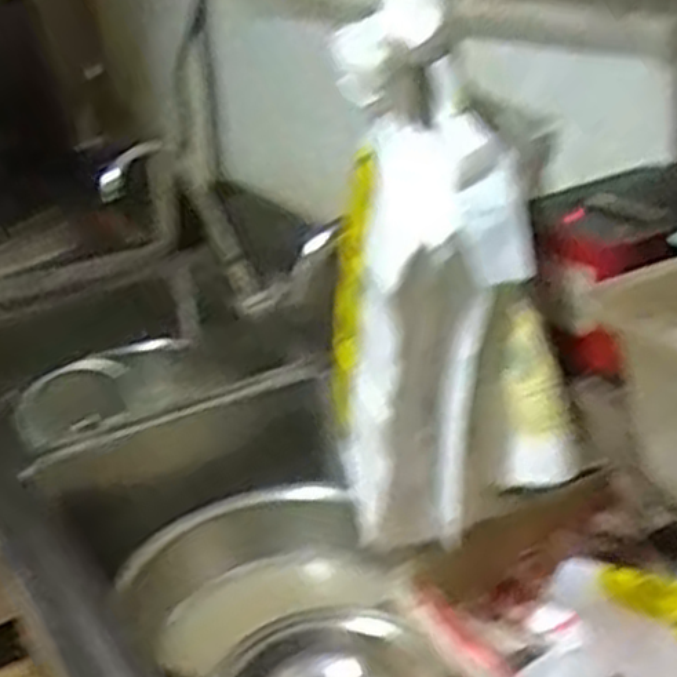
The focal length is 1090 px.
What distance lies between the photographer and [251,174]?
6.255 ft

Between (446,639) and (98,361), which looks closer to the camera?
(446,639)

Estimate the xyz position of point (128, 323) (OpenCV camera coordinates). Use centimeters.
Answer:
(-33.7, -2.4, 179.2)

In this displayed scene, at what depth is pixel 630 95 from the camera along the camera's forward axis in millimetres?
1170

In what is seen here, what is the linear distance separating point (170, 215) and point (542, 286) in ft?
4.595

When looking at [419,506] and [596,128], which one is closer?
[419,506]

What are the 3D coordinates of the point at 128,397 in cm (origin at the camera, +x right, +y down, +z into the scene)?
(-32.3, 9.2, 171.4)

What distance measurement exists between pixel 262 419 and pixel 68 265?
24.94 inches

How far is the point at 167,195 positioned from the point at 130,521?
2.371 ft

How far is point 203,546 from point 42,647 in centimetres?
78.7

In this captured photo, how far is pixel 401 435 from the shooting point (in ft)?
2.406

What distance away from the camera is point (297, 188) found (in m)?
1.893

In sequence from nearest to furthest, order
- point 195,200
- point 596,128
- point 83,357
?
point 596,128 → point 83,357 → point 195,200

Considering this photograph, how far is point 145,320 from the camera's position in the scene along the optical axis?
5.840 ft

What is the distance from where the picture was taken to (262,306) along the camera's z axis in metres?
1.738

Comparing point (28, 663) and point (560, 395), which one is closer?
point (560, 395)

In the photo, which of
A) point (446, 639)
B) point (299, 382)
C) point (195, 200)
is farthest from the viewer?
point (195, 200)

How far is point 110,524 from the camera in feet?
5.022

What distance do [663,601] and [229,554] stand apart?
0.811 m

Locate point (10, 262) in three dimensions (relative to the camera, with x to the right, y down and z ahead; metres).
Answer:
(-0.581, -0.134, 1.992)

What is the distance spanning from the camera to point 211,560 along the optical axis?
4.544 feet

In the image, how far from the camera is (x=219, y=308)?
5.835 feet

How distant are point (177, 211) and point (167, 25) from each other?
0.335 metres
